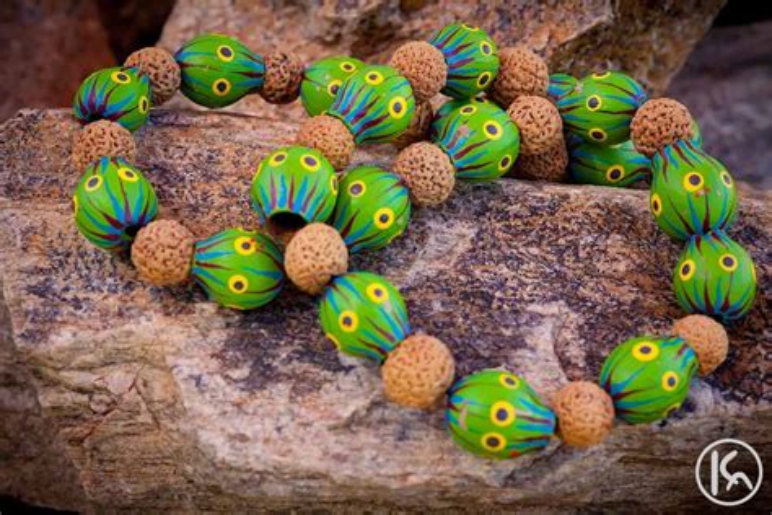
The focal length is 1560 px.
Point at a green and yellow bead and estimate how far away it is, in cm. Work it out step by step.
Location: (497, 416)
Endpoints: (448, 401), (554, 431)
Size in the image = sqrt((554 - 448)^2 + (431 - 401)^2) = 110 px
Real size: about 2.4 cm
Distance from the camera = focal length * real size / size in the image = 1560 * 2.4 / 110 = 34.0 cm
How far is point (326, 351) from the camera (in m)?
0.361
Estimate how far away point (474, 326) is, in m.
0.368
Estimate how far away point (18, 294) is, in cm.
36.8
